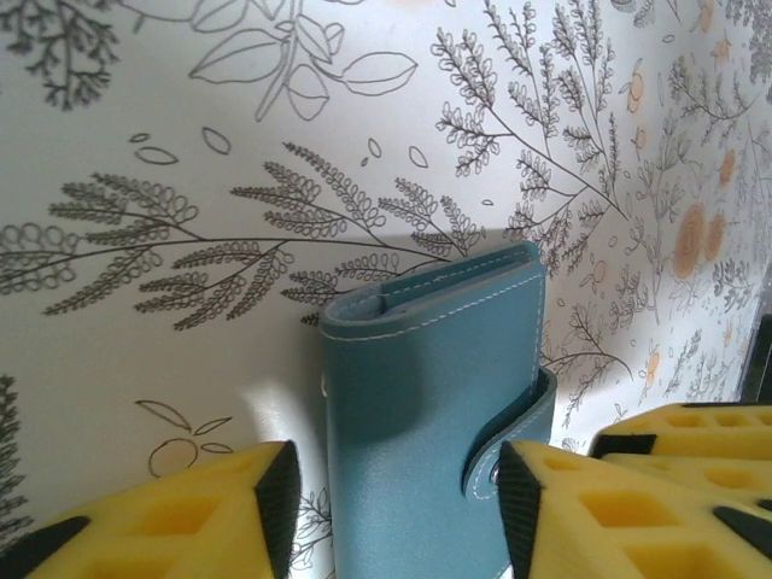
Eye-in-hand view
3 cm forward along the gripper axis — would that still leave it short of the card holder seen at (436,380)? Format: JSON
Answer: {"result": false}
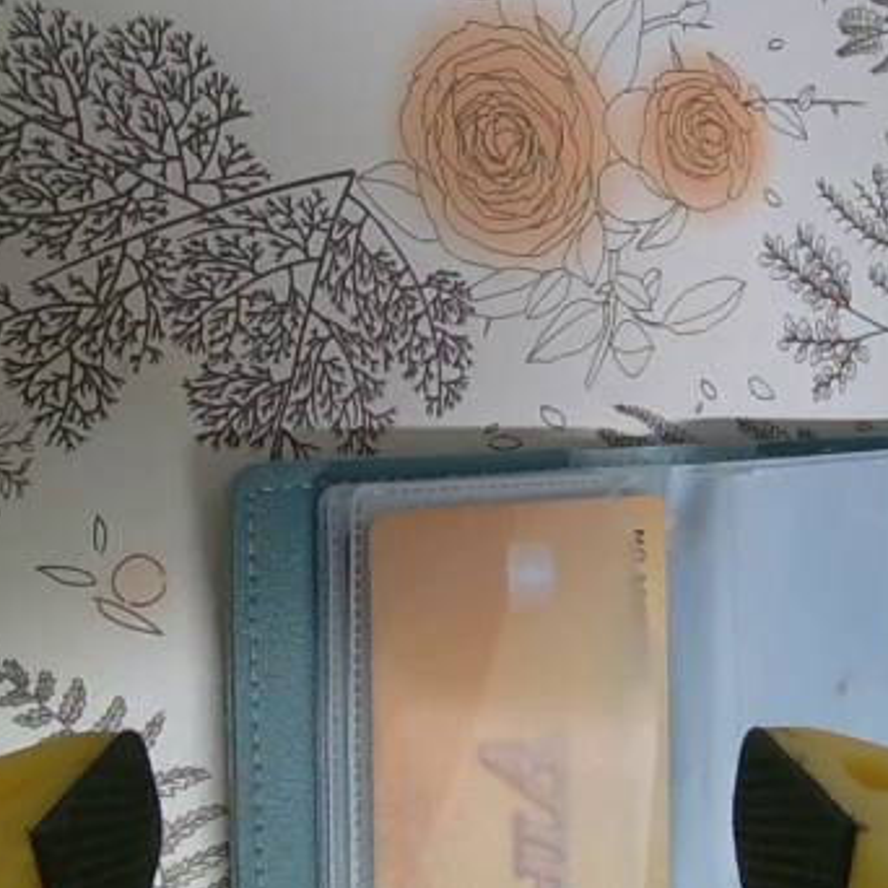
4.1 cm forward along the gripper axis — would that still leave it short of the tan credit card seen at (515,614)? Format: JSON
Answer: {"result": true}
